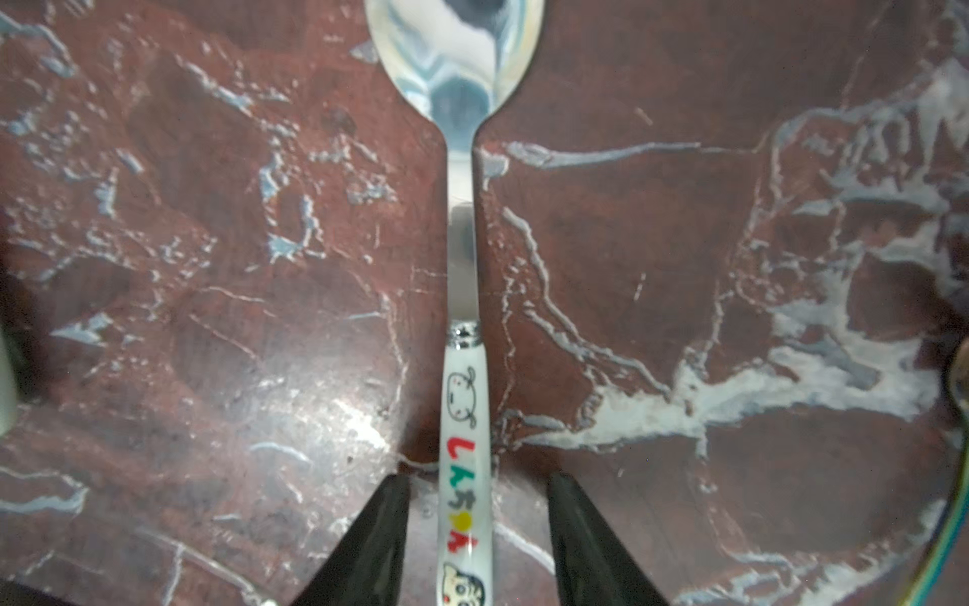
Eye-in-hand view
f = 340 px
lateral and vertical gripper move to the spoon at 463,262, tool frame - left: 0.4 centimeters / up: 5.7 centimeters
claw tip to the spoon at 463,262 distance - 6.0 centimeters
